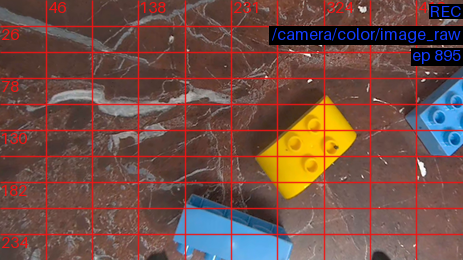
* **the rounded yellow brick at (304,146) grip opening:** 33 mm
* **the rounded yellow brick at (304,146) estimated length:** 60 mm
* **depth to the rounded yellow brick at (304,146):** 201 mm
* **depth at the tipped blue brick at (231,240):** 178 mm
